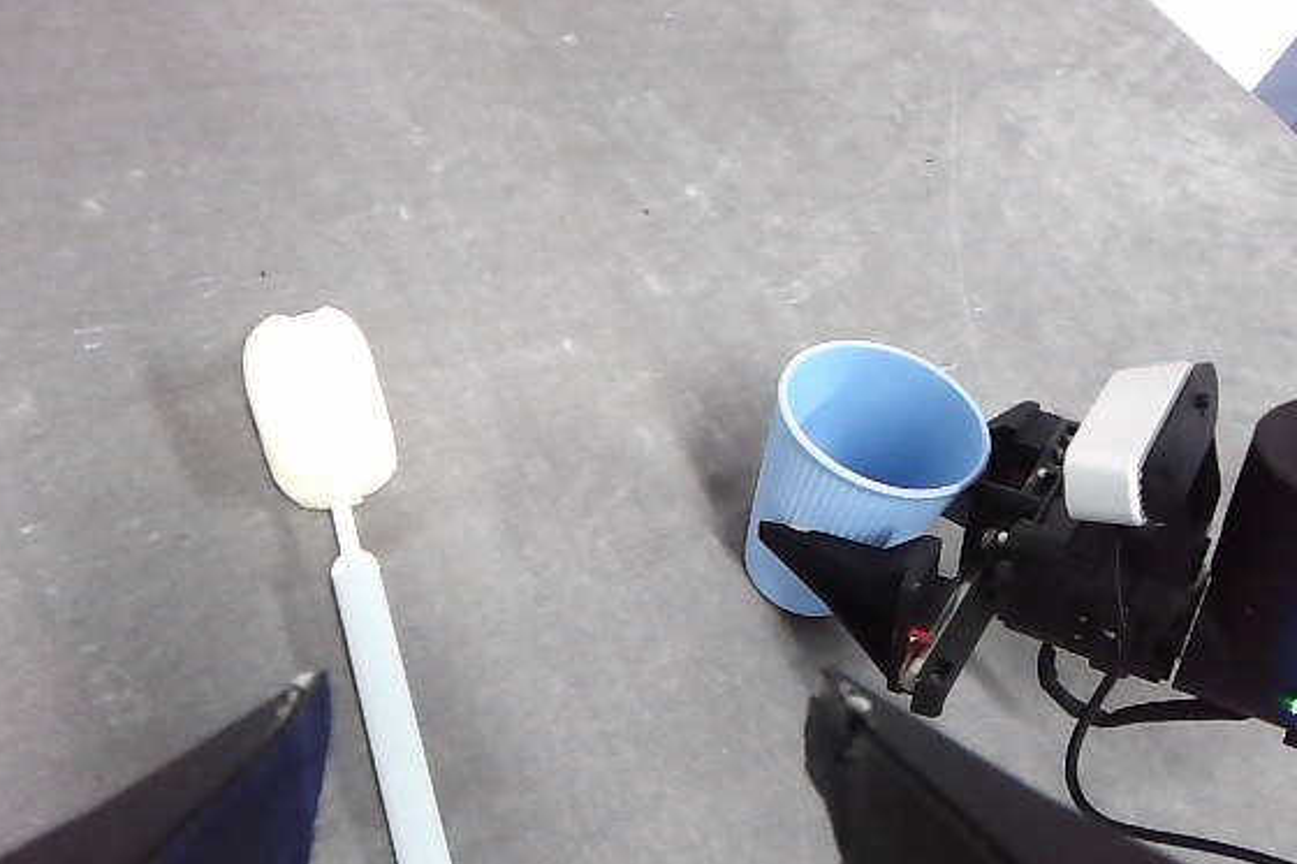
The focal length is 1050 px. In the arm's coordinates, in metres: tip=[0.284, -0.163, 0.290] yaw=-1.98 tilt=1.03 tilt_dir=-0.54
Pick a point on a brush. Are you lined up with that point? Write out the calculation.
Brush: at (369, 654)
Spot straight below the gripper: below the image
Error right in the image ≈ -0.027 m
Error up in the image ≈ 0.140 m
Image right, in the arm's axes = (cos(yaw), sin(yaw)) = (cos(-1.98), sin(-1.98)) = (-0.398, -0.917)
Image up, in the arm's axes = (-sin(yaw), cos(yaw)) = (0.917, -0.398)
Move = error right * image right + error up * image up = -0.027 * (-0.398, -0.917) + 0.140 * (0.917, -0.398) = (0.139, -0.031) m
New position = tip + move = (0.284, -0.163) + (0.139, -0.031) = (0.423, -0.194) m
Length of the move = sqrt(0.139^2 + (-0.031)^2) = 0.142 m
Lined up (within 0.02 m)? 0.142 >= 0.02, so no
